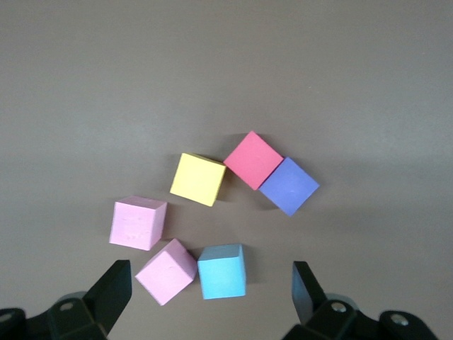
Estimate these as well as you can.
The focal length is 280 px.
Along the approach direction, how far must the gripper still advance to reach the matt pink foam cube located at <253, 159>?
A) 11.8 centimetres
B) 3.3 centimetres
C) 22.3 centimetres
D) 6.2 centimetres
C
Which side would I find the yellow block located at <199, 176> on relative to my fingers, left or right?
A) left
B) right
A
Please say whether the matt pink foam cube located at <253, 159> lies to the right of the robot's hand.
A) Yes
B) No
A
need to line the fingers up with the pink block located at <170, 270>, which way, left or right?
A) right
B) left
B
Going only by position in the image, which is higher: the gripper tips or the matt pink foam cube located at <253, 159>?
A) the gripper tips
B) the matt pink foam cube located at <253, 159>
B
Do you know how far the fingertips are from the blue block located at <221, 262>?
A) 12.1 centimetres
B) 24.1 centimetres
B
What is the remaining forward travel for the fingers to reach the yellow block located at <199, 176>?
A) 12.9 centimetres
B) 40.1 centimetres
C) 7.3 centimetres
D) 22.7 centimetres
D
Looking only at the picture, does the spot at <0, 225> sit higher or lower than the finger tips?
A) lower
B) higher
B
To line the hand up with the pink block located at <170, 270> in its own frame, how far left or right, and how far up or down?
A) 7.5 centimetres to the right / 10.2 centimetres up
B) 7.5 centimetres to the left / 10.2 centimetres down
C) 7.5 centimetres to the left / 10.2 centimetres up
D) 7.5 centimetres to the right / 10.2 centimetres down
B
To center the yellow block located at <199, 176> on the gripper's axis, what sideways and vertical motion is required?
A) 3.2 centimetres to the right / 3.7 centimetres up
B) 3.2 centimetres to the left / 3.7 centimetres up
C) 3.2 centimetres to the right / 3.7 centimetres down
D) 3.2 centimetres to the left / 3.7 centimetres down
B
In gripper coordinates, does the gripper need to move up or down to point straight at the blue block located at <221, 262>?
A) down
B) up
A
